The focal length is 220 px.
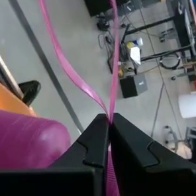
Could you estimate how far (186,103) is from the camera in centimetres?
582.2

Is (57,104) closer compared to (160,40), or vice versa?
(57,104)

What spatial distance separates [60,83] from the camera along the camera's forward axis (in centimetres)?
192.1

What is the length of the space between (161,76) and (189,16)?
2.38m

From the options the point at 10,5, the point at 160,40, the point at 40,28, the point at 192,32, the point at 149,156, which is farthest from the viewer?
the point at 160,40

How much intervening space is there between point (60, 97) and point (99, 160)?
1856 mm

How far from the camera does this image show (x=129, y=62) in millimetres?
3355

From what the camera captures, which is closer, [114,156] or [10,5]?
[114,156]

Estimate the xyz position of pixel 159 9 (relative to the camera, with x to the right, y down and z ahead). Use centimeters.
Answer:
(117.2, -167.7, 404.1)

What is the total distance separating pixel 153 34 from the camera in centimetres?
418.3

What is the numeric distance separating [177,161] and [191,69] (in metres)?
6.46

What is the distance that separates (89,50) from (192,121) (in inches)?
198.75

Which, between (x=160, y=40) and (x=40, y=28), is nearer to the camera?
(x=40, y=28)

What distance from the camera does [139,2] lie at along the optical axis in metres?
2.54

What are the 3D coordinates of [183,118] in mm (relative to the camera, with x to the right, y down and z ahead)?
(2389, 557, 6110)

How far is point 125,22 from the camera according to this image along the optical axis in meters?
3.31

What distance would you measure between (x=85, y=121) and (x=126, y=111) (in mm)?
1034

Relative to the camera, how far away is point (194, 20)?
2.72 metres

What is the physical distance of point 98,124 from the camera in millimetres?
91

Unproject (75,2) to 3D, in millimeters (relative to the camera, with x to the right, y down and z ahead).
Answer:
(-247, -1065, 2348)

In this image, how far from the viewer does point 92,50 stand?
8.162 ft

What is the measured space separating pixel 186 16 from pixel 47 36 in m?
1.90

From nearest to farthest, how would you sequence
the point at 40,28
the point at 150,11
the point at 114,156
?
the point at 114,156
the point at 40,28
the point at 150,11
